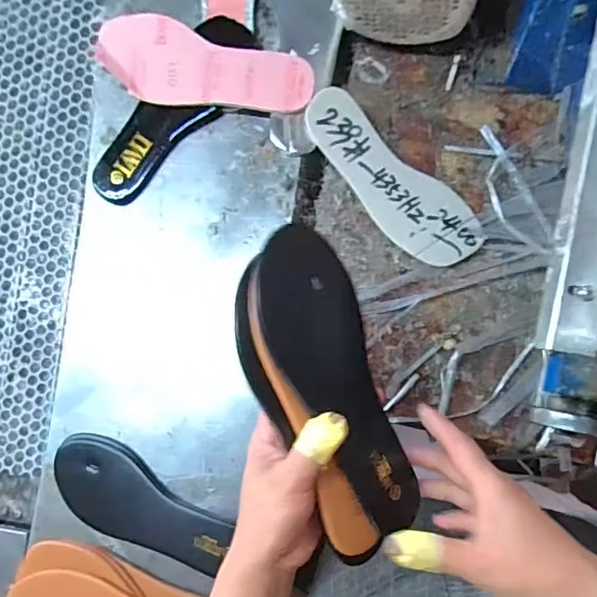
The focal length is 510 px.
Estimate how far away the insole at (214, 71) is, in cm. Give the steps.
Edge pixels: (96, 37), (308, 104)
Physical size ≈ 23.4 cm
Size in the image = √((308 − 96)² + (104 − 37)²) = 222 px
Distance = focal length × physical size / size in the image = 510 × 23.4 / 222 = 53.8 cm
